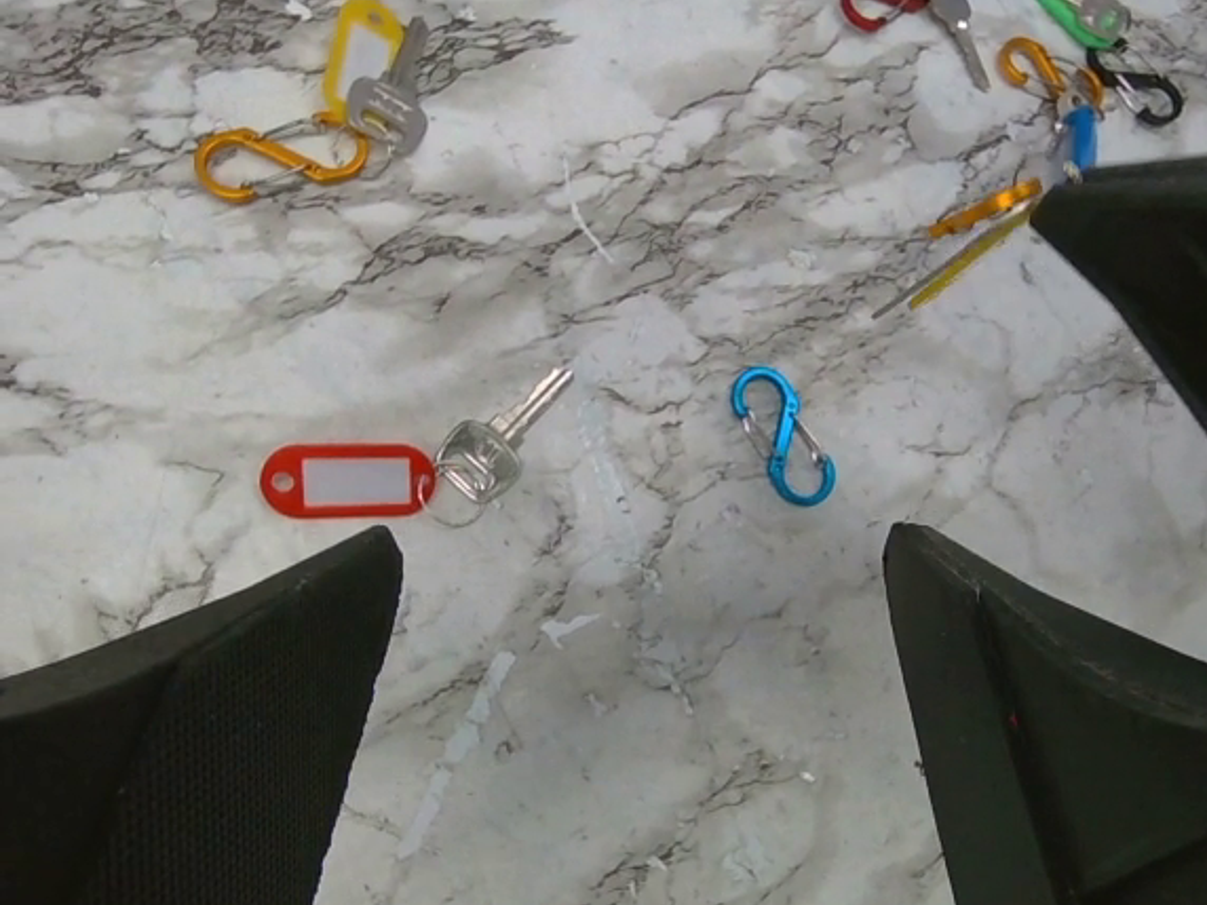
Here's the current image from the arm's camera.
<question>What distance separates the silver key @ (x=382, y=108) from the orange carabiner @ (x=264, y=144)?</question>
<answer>38 mm</answer>
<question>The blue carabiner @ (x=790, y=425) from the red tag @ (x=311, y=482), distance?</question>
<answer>154 mm</answer>
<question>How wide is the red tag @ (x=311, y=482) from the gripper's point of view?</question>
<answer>21 mm</answer>
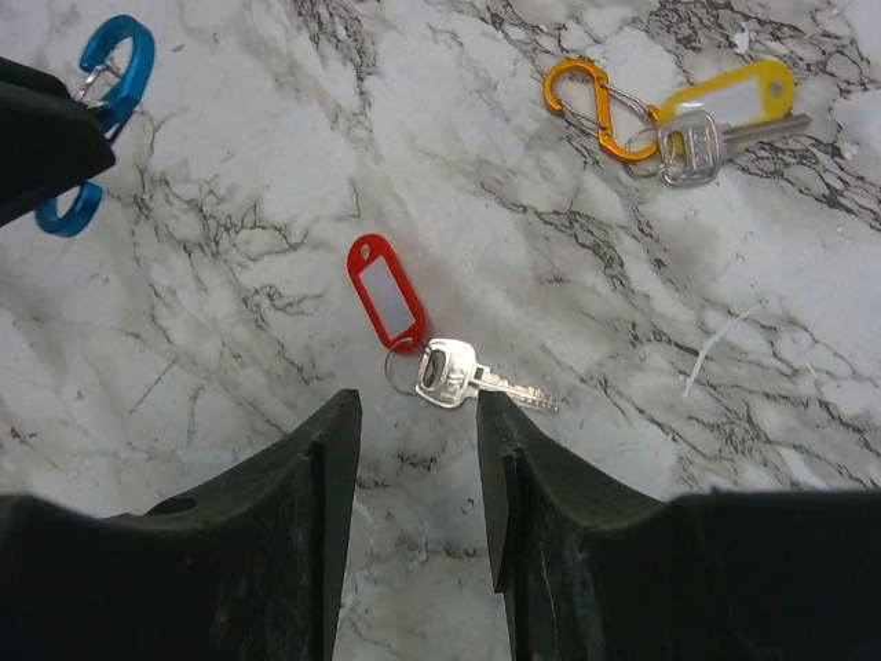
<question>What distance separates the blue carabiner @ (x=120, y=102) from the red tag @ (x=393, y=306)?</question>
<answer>110 mm</answer>
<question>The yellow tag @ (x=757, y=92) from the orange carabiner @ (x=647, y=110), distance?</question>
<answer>37 mm</answer>
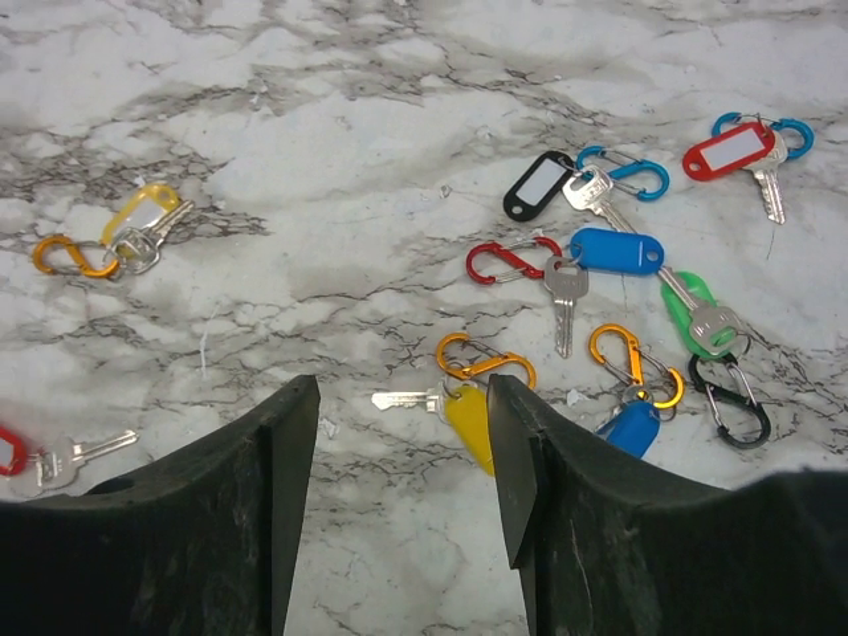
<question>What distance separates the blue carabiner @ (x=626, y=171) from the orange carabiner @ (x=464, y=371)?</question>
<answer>145 mm</answer>
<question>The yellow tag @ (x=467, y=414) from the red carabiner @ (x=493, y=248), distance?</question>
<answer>88 mm</answer>
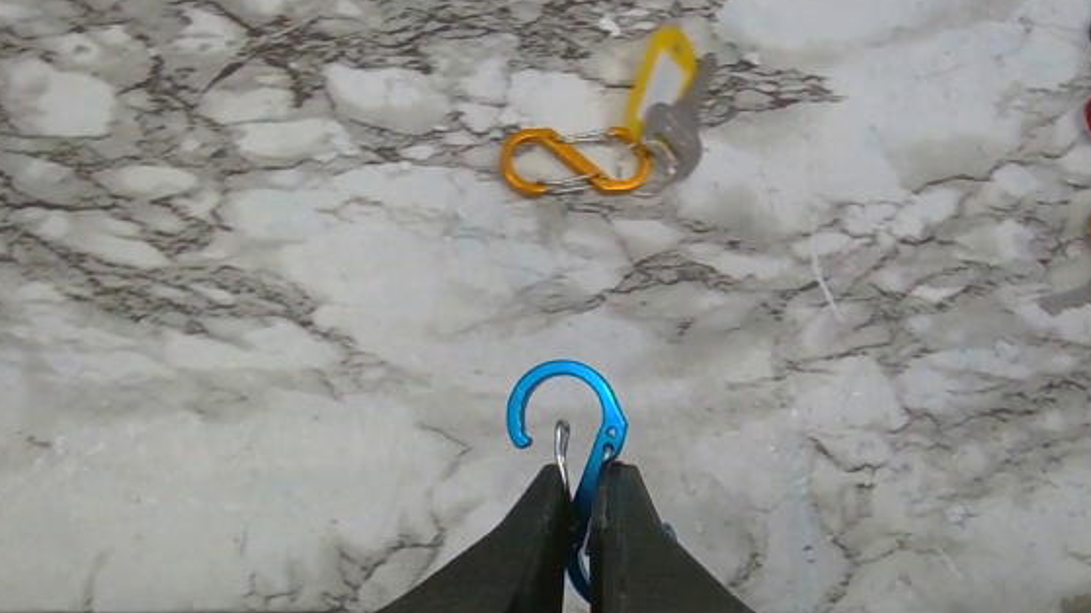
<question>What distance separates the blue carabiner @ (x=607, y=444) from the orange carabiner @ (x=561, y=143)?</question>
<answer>145 mm</answer>
